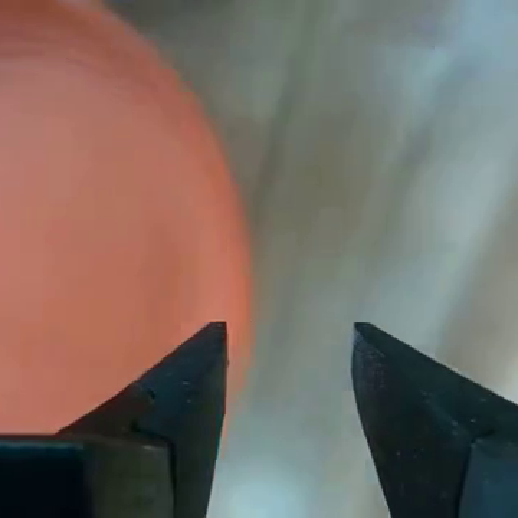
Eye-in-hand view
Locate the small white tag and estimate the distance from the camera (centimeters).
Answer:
I can't see the small white tag here.
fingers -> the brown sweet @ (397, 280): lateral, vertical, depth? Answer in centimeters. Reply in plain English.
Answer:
I don't see any brown sweet in this image.
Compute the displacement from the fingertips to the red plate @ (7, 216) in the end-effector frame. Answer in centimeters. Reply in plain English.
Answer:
Should be 10.6 cm to the left, 1.1 cm up and 7.8 cm forward.
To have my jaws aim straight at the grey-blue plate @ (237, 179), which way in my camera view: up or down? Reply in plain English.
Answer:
There isn't a grey-blue plate in this view.
